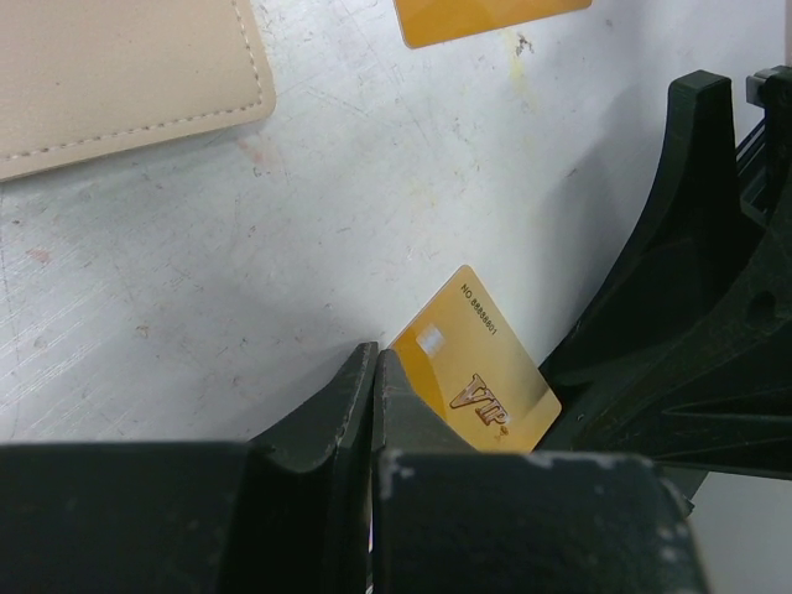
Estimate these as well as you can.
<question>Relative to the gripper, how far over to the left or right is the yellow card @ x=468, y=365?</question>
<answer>0.032 metres right</answer>
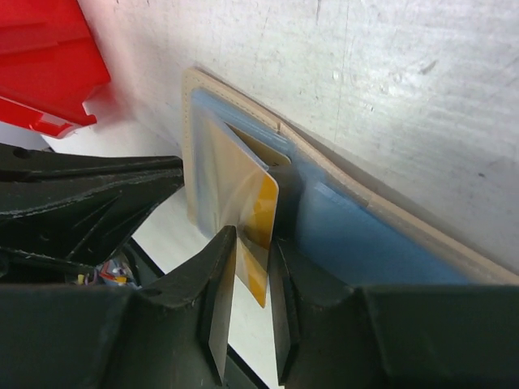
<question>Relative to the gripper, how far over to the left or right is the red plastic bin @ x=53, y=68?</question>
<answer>0.125 metres left</answer>
